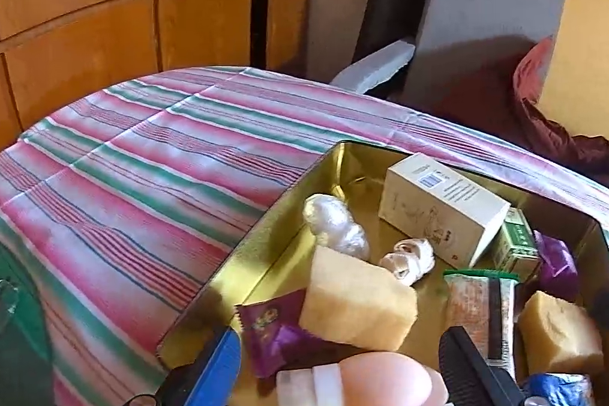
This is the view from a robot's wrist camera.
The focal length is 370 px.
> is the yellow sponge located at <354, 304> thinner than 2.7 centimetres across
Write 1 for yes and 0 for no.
0
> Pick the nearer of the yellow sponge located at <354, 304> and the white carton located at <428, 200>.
The yellow sponge
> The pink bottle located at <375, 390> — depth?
17.4 centimetres
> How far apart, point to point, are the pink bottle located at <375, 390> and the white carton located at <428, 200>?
15.8 centimetres
